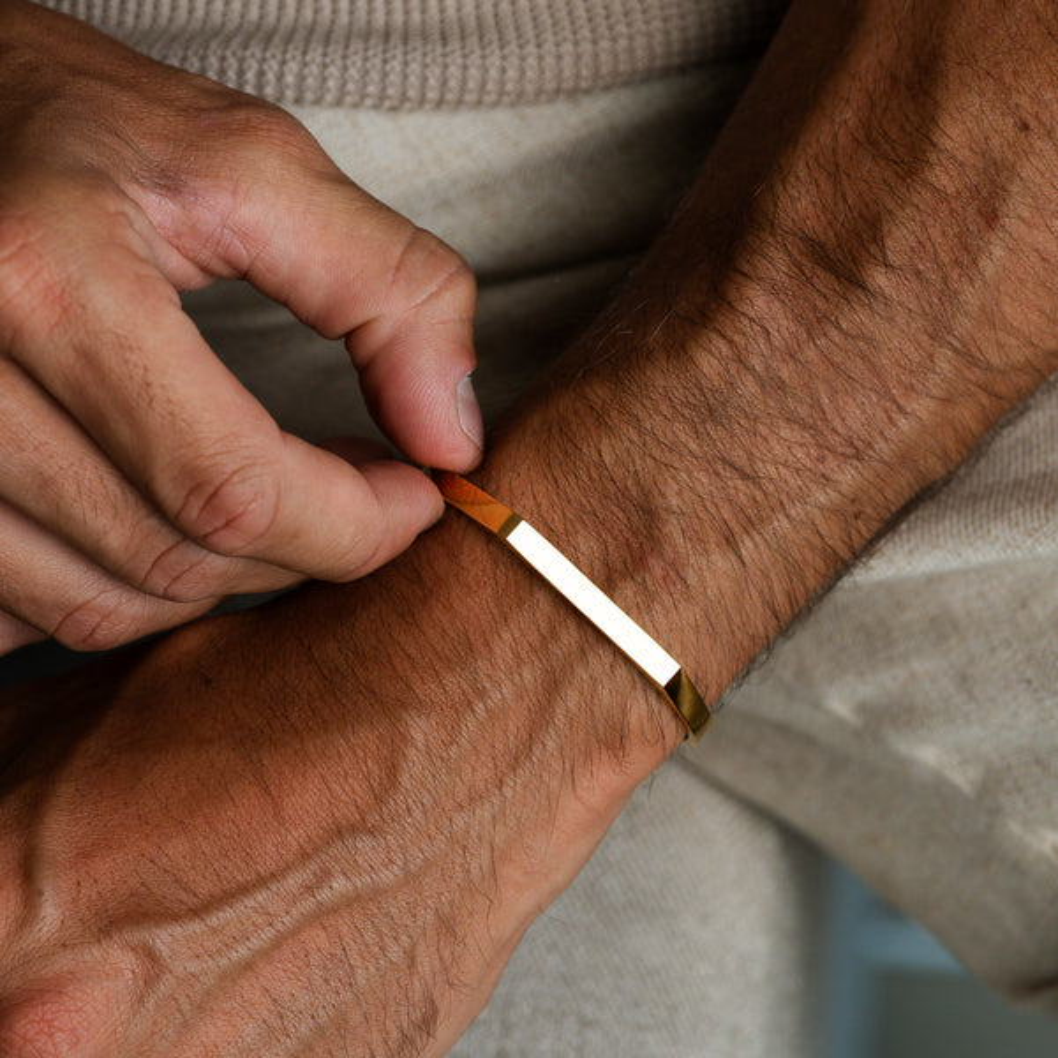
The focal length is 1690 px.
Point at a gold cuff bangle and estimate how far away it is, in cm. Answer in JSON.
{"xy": [582, 598], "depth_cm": 27.1}
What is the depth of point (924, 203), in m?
0.275
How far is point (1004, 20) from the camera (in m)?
0.272
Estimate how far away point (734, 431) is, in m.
0.280
